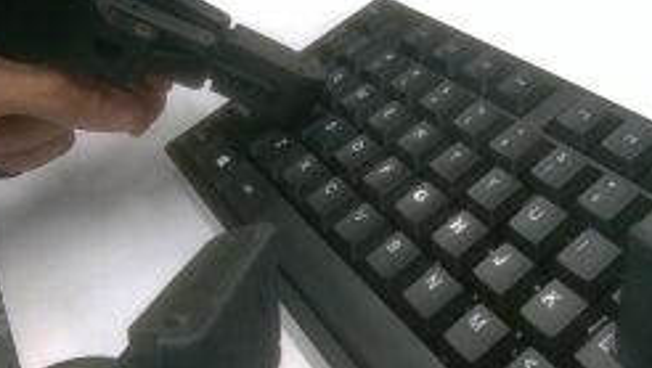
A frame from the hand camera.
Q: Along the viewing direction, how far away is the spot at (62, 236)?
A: approximately 27.0 centimetres
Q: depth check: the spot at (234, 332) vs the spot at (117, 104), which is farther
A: the spot at (117, 104)
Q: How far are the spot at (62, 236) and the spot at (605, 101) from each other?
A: approximately 23.2 centimetres
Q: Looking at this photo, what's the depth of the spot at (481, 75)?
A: approximately 21.5 centimetres
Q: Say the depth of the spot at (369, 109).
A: approximately 22.8 centimetres
